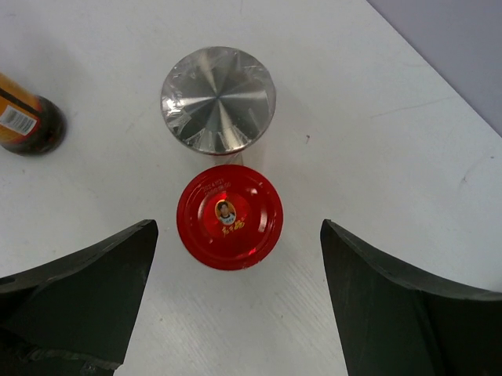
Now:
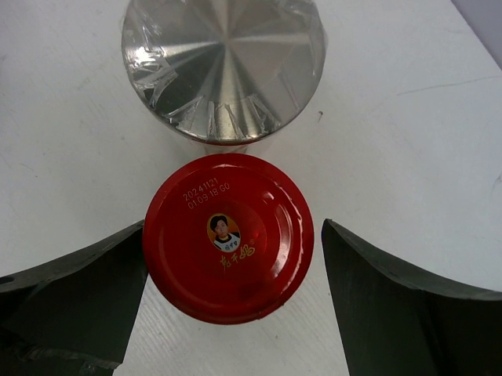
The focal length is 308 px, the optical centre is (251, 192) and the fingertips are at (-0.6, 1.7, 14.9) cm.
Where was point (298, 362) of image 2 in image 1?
[301, 337]
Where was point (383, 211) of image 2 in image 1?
[365, 211]
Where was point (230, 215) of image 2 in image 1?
[230, 201]
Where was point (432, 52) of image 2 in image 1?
[396, 83]
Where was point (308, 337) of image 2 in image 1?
[308, 316]
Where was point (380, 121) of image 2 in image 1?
[356, 139]
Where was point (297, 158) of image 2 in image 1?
[291, 172]
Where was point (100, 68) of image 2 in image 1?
[140, 116]
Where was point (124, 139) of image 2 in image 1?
[158, 166]
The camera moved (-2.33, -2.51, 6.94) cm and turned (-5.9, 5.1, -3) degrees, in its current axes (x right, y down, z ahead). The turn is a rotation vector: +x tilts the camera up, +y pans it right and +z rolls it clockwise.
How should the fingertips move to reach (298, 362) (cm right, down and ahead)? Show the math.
In image 1: (301, 337)
Lens distortion: small
Without the rotation = (301, 337) rotated by (5.9, -5.1, 3) degrees = (265, 300)
Shift in y = 300 − 362 = -62 px
Pixels from centre = 300 − 192 = 108 px
Depth = (focal length × move down − pixels from centre × move ahead) ÷ shift = (308 × (-2.51) − 108 × 6.94) ÷ (-62) = (-773.08 − 749.52) ÷ (-62) = -1522.6 ÷ (-62) = 24.6 cm
Right of the camera = (x − centre x) × depth ÷ focal length = (298 − 251) × 24.6 ÷ 308 = 3.8 cm
Down from the camera = (y − centre y) × depth ÷ focal length = (362 − 192) × 24.6 ÷ 308 = 13.6 cm
Offset = (right, down, depth) − fingertips = (3.8, 13.6, 24.6) − (-0.6, 1.7, 14.9) = (4.4, 11.9, 9.7) cm
If I closed now, would that point be between the fingertips? no
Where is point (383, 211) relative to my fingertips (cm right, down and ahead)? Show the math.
In image 1: (365, 211)
Lens distortion: small
Without the rotation = (365, 211) rotated by (5.9, -5.1, 3) degrees = (334, 184)
Shift in x = 334 − 383 = -49 px
Pixels from centre = 334 − 251 = 83 px
Depth = (focal length × move right − pixels from centre × move ahead) ÷ shift = (308 × (-2.33) − 83 × 6.94) ÷ (-49) = (-717.64 − 576.02) ÷ (-49) = -1293.66 ÷ (-49) = 26.4 cm
Right of the camera = (x − centre x) × depth ÷ focal length = (383 − 251) × 26.4 ÷ 308 = 11.3 cm
Down from the camera = (y − centre y) × depth ÷ focal length = (211 − 192) × 26.4 ÷ 308 = 1.6 cm
Offset = (right, down, depth) − fingertips = (11.3, 1.6, 26.4) − (-0.6, 1.7, 14.9) = (11.9, -0.1, 11.5) cm
If I closed now, would that point be between the fingertips? no
